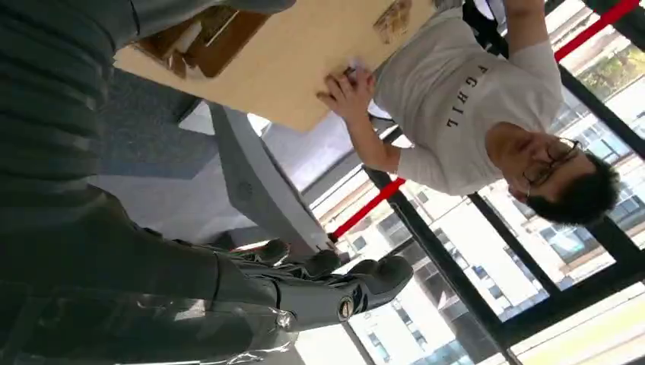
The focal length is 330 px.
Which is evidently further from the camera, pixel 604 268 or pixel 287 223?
pixel 604 268

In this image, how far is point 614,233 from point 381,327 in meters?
2.423

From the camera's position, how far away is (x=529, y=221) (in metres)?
3.079

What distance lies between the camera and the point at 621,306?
2822mm

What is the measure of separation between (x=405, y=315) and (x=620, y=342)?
186.3 cm

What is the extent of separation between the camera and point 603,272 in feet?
8.897

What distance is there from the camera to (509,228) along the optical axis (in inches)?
123.97

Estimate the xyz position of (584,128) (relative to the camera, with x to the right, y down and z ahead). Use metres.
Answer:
(2.369, -0.516, 2.951)

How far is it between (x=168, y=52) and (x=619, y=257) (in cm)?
358.1

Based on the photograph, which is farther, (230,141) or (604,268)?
(604,268)

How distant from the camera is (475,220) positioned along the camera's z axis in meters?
3.345

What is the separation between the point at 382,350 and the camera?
12.495 feet

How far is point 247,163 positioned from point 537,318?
2977 mm

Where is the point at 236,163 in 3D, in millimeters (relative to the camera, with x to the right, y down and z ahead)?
(-407, -99, 1536)

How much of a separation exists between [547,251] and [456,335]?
1272 millimetres

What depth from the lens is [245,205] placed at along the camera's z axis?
1.512 meters

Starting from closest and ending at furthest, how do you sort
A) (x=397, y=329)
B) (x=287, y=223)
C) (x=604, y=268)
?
(x=287, y=223) → (x=604, y=268) → (x=397, y=329)

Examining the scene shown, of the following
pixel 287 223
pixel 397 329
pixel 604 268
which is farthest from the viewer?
pixel 397 329

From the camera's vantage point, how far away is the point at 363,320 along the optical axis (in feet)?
12.850

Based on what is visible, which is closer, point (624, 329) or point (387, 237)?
point (624, 329)

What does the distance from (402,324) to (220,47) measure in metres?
3.975

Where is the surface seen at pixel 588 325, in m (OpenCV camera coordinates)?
(2.375, 1.264, 2.918)

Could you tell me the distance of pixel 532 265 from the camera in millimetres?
3033
